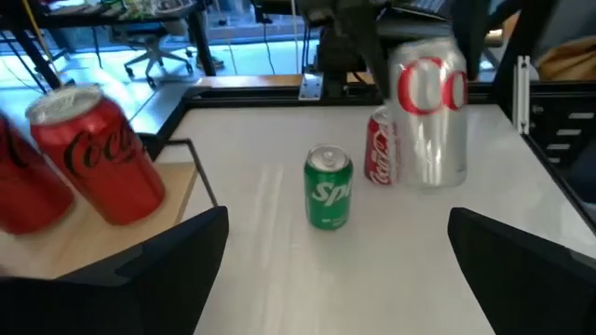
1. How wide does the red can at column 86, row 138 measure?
0.062 m
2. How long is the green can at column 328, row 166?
0.121 m
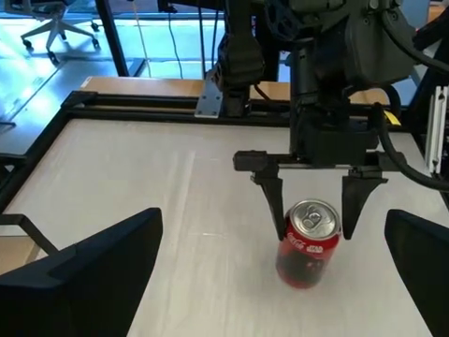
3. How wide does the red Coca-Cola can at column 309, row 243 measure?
0.055 m
